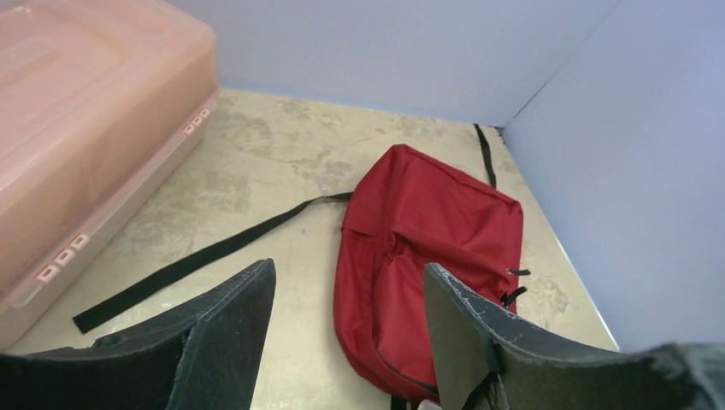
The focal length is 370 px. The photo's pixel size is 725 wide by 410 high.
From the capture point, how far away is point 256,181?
25.21 inches

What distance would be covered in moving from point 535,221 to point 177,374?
3.090ft

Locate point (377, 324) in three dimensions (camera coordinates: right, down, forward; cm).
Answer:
(1.4, 15.8, 49.5)

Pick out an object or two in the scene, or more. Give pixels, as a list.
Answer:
- bag [427,256]

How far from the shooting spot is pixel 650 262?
0.763 m

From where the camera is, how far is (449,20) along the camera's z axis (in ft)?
2.480

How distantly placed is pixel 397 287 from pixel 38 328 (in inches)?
16.97

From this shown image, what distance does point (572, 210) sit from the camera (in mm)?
915

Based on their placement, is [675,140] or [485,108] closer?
[675,140]

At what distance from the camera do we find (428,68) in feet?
2.779

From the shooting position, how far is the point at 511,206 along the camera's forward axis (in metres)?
0.700

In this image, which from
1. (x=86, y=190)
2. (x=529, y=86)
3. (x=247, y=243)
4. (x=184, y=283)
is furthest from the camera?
(x=529, y=86)

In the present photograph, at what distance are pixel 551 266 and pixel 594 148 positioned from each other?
0.303 m

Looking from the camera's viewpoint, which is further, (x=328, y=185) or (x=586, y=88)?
(x=586, y=88)

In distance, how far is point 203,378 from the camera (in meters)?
0.081

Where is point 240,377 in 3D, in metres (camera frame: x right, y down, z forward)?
(-0.037, 0.050, 0.106)

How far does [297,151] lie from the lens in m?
0.717

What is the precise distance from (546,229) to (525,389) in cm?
94.2
